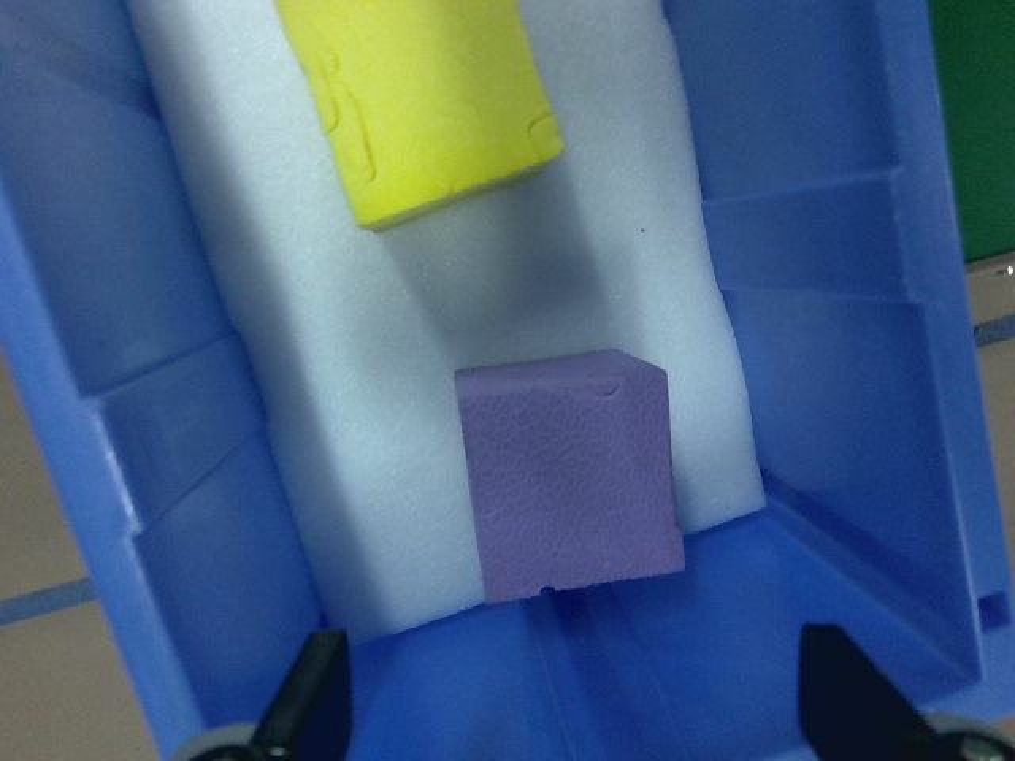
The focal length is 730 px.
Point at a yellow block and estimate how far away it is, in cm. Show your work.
Location: (422, 97)
Edge pixels: (319, 118), (530, 47)
Apparent size = sqrt((530 - 319)^2 + (118 - 47)^2) = 223 px
Real size: about 5.7 cm
Distance = focal length * real size / apparent size = 730 * 5.7 / 223 = 18.7 cm
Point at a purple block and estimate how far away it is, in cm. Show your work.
Location: (568, 478)
Edge pixels: (471, 487), (672, 460)
Apparent size = sqrt((672 - 471)^2 + (487 - 460)^2) = 203 px
Real size: about 5.7 cm
Distance = focal length * real size / apparent size = 730 * 5.7 / 203 = 20.5 cm
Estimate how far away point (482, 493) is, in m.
0.206
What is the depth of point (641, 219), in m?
0.259
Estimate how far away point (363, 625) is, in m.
0.269
